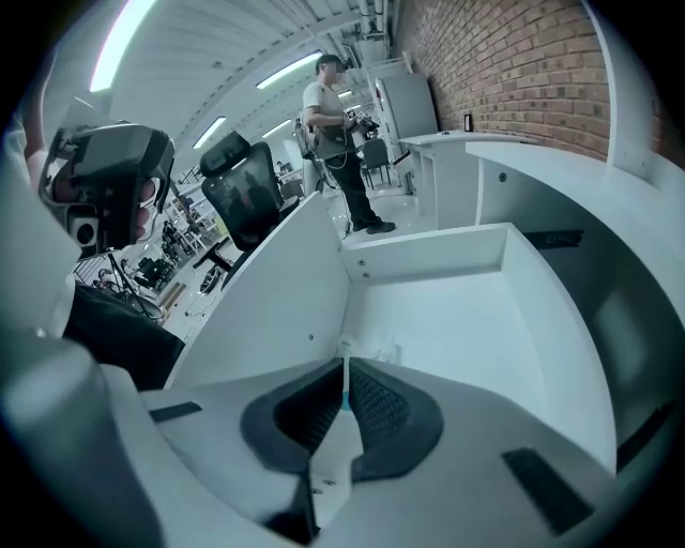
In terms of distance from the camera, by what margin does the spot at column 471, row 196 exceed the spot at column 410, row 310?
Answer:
Measured from the camera, the spot at column 471, row 196 sits behind the spot at column 410, row 310 by 385 mm.
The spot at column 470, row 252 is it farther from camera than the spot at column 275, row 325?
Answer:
yes
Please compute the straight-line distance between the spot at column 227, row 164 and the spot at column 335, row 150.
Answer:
The estimated distance from the spot at column 335, row 150 to the spot at column 227, row 164 is 776 mm.
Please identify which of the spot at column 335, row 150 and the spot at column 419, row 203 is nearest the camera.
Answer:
Of the spot at column 335, row 150 and the spot at column 419, row 203, nearest the camera position is the spot at column 335, row 150.
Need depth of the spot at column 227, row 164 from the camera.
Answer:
Relative to the camera, the spot at column 227, row 164 sits at a depth of 717 mm.
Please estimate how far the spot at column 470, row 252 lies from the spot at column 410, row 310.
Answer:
The direct distance between the spot at column 470, row 252 and the spot at column 410, row 310 works out to 149 mm.
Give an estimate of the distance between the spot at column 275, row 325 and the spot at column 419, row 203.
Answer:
The distance of the spot at column 275, row 325 from the spot at column 419, row 203 is about 1794 mm.
